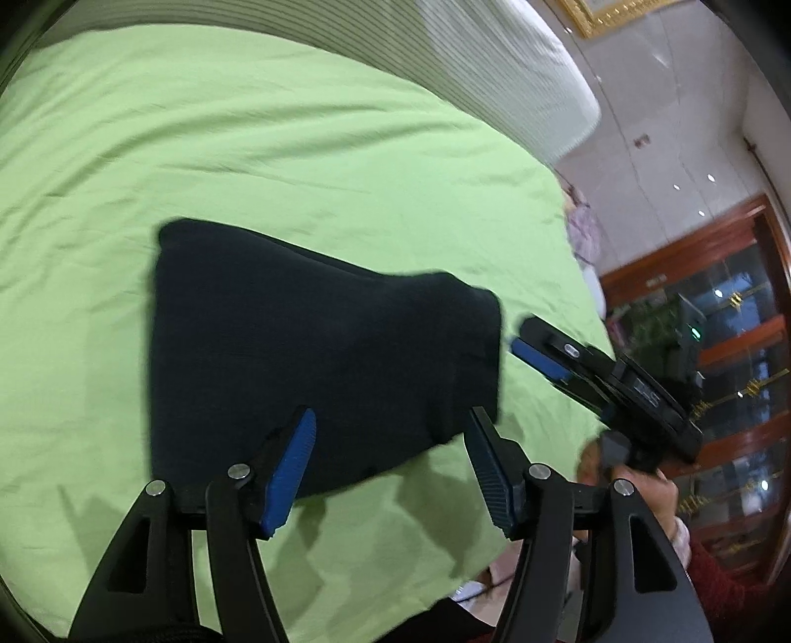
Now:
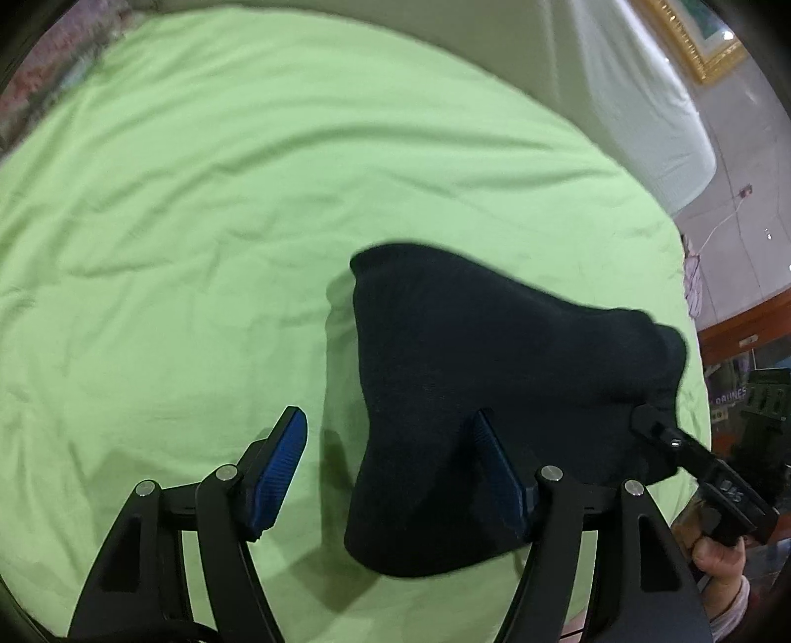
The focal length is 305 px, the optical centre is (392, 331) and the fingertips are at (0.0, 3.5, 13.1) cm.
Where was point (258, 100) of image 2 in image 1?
[85, 122]
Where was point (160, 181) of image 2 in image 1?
[14, 215]
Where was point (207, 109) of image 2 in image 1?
[48, 140]
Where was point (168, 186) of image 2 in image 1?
[17, 219]
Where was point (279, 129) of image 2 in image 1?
[96, 146]
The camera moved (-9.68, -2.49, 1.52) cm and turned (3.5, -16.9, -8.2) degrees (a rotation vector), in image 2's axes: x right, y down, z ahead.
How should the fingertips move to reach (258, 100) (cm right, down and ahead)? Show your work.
Match in image 1: (85, 122)
Lens distortion: too large to triangulate
Estimated depth ≈ 18.5 cm
Right of the camera ≈ -11.4 cm
Down from the camera ≈ -19.7 cm
From the fingertips = (right, down, depth) - fingertips = (-11.4, -19.7, 18.5) - (0.0, 3.5, 13.1) = (-11.4, -23.2, 5.4) cm
Is that point where the fingertips would close? no
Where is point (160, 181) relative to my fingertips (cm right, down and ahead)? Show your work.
Match in image 1: (14, 215)
Lens distortion: too large to triangulate
Estimated depth ≈ 14.6 cm
Right of the camera ≈ -16.0 cm
Down from the camera ≈ -10.4 cm
From the fingertips = (right, down, depth) - fingertips = (-16.0, -10.4, 14.6) - (0.0, 3.5, 13.1) = (-16.0, -13.9, 1.5) cm
Is that point where the fingertips would close? no
